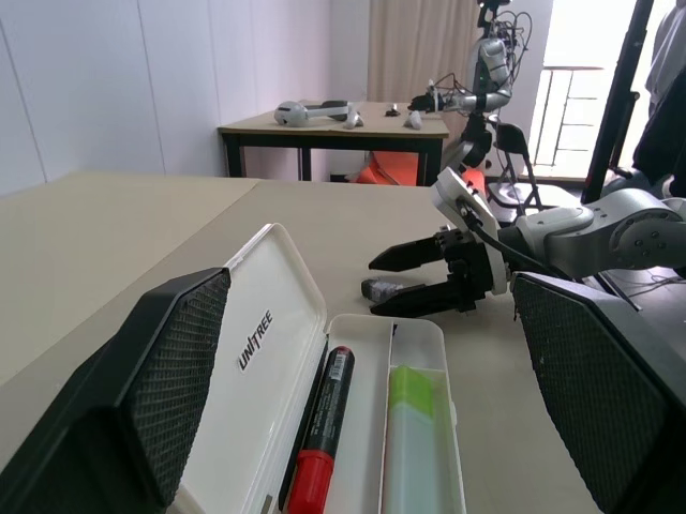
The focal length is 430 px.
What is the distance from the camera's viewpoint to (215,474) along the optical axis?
18.0 cm

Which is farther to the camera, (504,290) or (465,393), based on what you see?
(504,290)

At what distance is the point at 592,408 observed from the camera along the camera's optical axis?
0.071 m

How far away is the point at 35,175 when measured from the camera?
781 mm

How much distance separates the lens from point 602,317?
0.232 feet

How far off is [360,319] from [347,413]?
3.64 inches

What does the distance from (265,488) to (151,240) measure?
410mm

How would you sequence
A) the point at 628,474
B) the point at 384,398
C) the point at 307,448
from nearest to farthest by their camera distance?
the point at 628,474
the point at 307,448
the point at 384,398

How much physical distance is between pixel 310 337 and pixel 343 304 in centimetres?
7.7

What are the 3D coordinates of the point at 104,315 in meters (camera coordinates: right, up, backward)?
(-0.205, -0.049, -0.369)

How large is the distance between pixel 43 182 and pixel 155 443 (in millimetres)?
924

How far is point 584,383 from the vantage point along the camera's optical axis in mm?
73

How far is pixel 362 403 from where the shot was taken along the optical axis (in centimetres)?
27.4

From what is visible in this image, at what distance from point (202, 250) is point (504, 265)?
341 millimetres

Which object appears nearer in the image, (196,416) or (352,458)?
(196,416)

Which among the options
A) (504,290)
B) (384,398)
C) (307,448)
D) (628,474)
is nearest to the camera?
(628,474)

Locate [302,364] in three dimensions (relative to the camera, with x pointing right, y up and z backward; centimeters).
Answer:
(-2.5, -7.2, -29.0)

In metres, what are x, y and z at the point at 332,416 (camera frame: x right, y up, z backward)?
(-0.004, -0.091, -0.245)

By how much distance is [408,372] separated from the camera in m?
0.275

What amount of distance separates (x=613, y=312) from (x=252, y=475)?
186 mm

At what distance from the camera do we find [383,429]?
0.255m

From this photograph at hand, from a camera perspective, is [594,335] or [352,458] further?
[352,458]

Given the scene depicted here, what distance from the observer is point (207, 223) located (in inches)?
23.26
